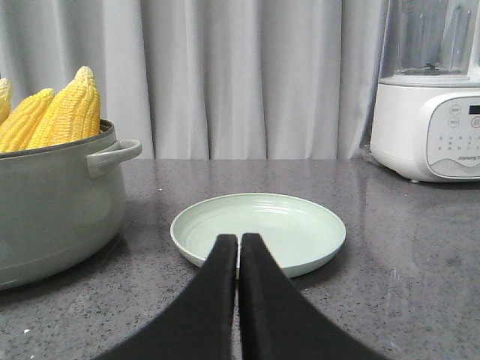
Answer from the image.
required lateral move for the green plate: right
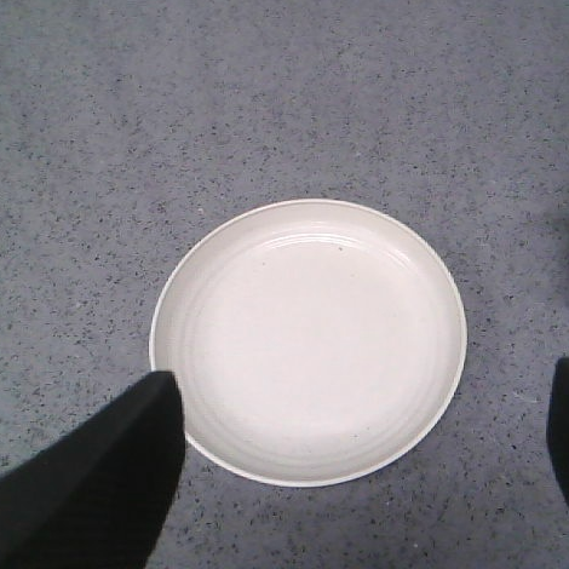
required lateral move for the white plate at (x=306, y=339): left
